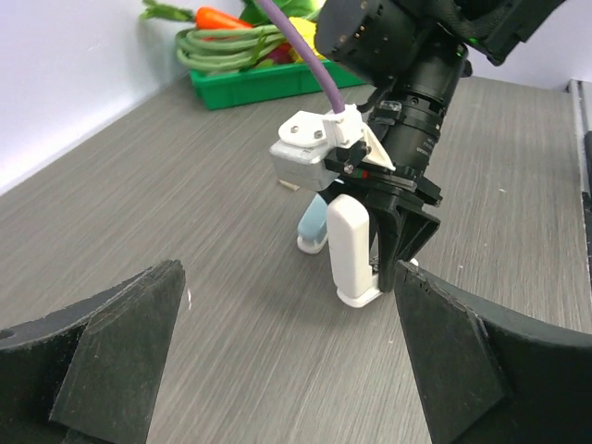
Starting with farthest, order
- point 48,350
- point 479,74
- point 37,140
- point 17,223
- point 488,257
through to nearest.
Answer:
point 479,74, point 37,140, point 17,223, point 488,257, point 48,350

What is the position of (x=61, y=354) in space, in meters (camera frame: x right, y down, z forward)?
(-0.046, 0.026, 0.070)

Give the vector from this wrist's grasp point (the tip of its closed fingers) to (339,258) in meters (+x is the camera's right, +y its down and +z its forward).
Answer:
(0.036, 0.008, 0.126)

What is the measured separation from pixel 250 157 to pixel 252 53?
0.633ft

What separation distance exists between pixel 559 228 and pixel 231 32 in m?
0.544

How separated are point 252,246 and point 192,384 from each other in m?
0.160

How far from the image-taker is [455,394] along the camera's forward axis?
0.095 meters

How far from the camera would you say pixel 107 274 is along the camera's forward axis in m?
0.391

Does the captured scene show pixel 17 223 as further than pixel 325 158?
Yes

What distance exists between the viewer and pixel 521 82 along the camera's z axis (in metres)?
0.743

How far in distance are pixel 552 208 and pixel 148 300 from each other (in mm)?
511

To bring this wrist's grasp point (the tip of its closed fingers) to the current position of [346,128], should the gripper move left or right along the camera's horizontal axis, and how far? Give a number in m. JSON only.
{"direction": "right", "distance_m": 0.030}

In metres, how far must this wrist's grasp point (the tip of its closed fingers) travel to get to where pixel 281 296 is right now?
0.230

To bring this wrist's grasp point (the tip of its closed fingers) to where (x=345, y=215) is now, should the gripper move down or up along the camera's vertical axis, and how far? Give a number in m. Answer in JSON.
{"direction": "up", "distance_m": 0.023}

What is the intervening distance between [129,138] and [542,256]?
23.39 inches

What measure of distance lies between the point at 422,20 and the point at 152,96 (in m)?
0.605

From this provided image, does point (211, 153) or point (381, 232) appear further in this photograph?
point (211, 153)

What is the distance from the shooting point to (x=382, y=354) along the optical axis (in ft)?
1.076

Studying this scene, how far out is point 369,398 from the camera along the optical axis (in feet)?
0.991

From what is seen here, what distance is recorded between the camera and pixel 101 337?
0.279ft

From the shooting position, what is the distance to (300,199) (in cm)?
47.3

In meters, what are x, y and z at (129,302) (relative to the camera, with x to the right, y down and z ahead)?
(-0.046, 0.022, 0.099)

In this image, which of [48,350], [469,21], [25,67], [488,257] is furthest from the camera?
[25,67]

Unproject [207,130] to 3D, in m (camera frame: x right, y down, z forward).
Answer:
(-0.144, -0.150, 0.586)

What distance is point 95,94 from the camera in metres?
0.601

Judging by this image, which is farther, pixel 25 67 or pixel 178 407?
pixel 25 67

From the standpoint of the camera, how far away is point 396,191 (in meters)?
0.244
